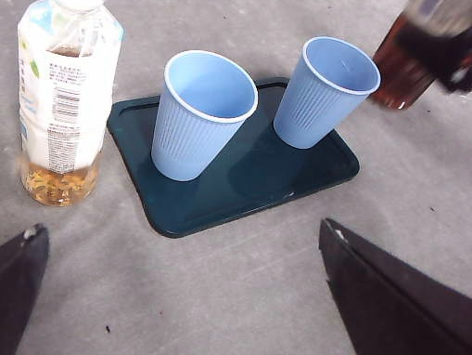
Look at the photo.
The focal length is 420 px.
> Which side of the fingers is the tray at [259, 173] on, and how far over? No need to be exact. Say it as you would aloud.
Eight centimetres to the right
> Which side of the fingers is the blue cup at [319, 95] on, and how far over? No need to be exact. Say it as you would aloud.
Thirteen centimetres to the right
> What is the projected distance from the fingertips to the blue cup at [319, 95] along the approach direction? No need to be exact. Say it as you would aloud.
Thirty centimetres
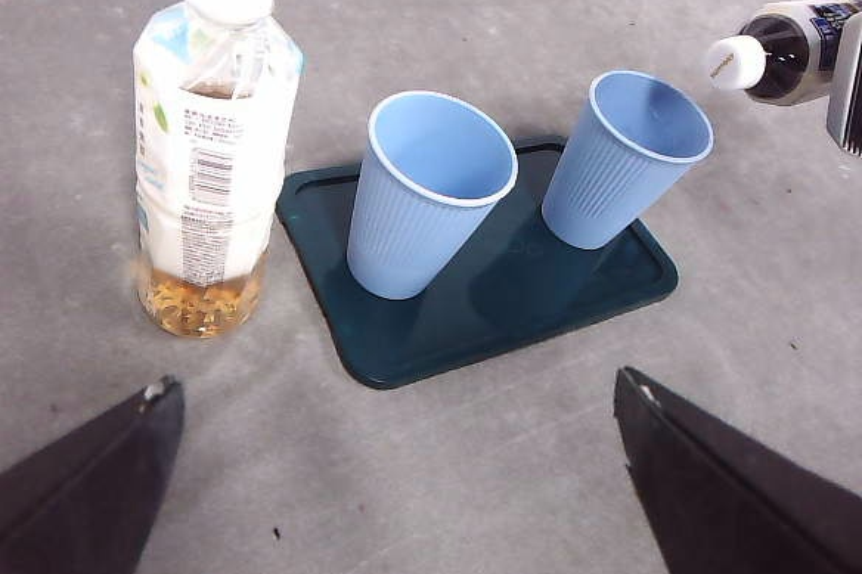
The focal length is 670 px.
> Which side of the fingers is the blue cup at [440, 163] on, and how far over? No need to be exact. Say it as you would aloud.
Two centimetres to the right
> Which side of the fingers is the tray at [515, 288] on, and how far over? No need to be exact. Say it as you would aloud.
Eight centimetres to the right
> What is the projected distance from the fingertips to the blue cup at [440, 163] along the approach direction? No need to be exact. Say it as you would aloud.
Twenty-nine centimetres
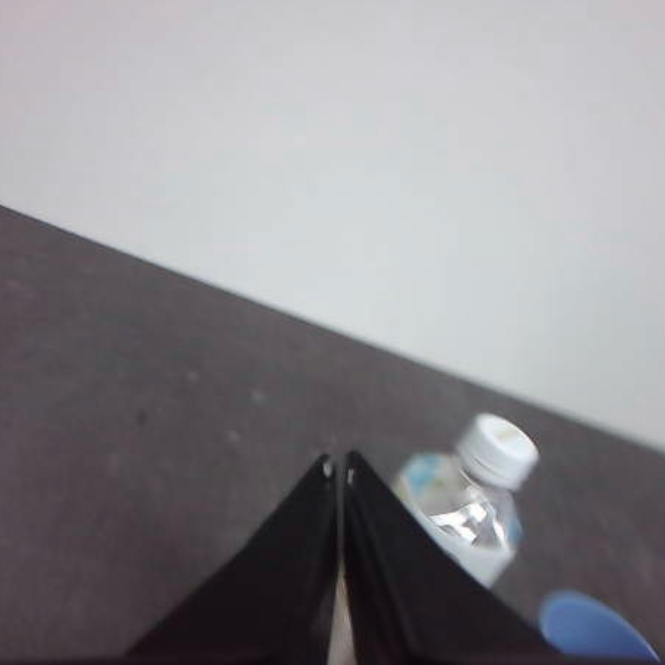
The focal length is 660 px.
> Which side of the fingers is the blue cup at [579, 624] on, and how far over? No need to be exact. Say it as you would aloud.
Fourteen centimetres to the right
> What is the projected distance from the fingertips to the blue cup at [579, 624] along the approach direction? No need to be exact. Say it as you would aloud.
Twenty centimetres
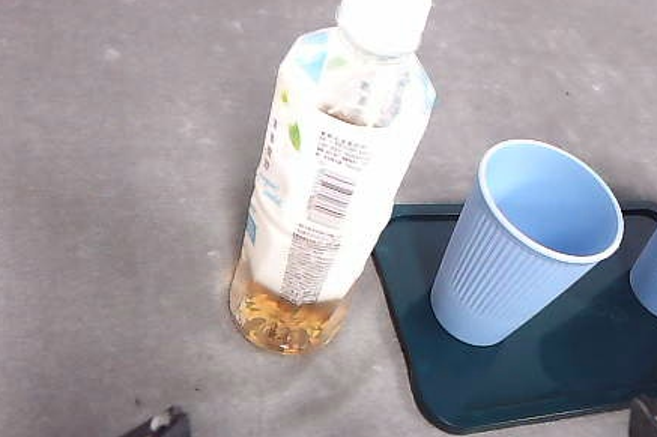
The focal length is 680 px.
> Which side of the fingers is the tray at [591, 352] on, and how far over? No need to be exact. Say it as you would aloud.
Twelve centimetres to the right
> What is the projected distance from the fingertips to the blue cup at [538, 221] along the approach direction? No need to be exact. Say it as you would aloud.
Twenty-eight centimetres
